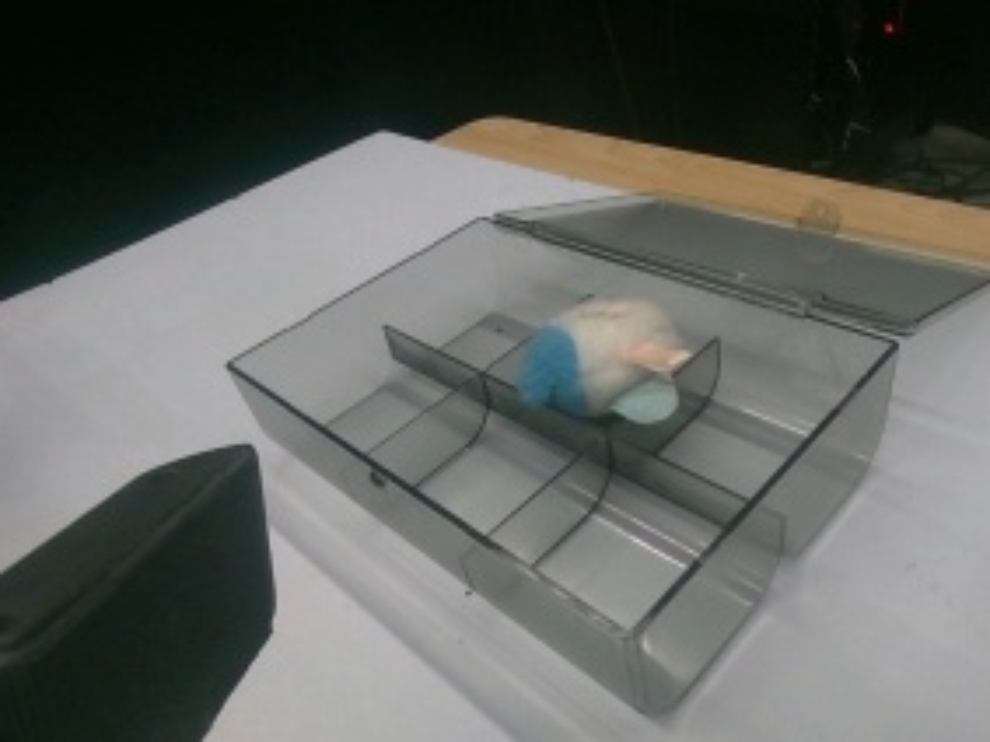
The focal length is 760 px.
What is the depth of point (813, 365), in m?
0.244
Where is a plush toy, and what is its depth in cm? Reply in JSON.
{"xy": [603, 355], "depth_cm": 23.7}
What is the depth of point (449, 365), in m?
0.282
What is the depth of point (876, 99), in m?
1.955
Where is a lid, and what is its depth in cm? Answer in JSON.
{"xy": [806, 271], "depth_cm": 32.8}
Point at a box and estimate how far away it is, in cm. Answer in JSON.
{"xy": [613, 523], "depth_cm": 23.9}
